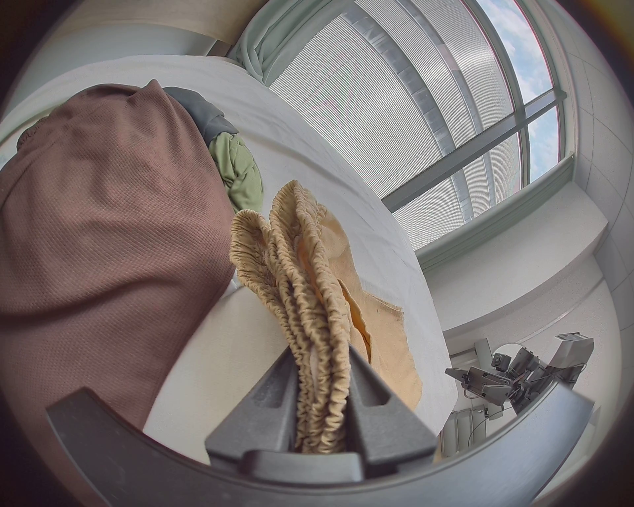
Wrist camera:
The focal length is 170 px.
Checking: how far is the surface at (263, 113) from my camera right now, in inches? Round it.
about 17 inches
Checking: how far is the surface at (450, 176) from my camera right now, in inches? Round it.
about 44 inches
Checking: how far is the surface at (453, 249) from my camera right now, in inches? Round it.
about 63 inches
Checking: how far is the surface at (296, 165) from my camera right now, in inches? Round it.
about 16 inches
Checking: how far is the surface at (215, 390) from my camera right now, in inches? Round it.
about 4 inches
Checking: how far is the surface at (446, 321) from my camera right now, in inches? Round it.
about 61 inches
